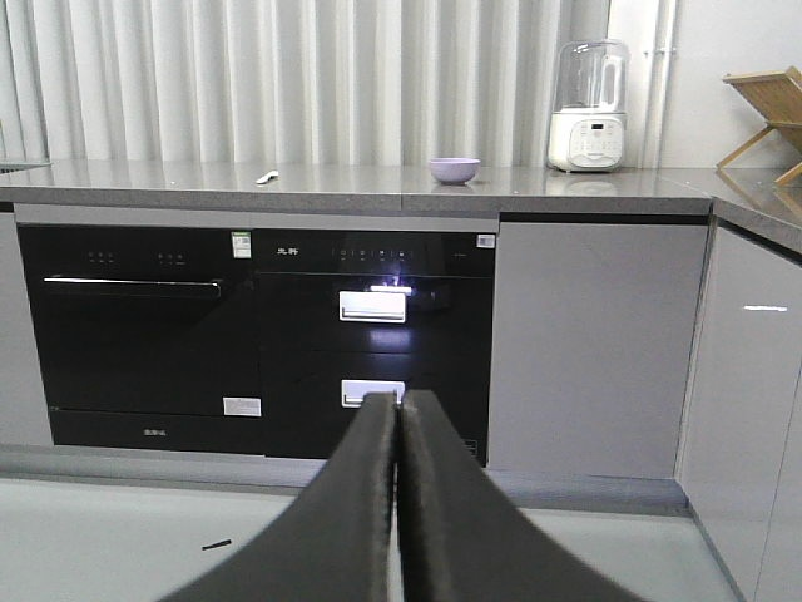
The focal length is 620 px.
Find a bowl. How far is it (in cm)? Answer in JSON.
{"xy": [449, 169], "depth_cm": 151.1}
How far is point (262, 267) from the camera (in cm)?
149.7
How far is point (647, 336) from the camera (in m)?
1.464
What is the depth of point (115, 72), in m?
2.044
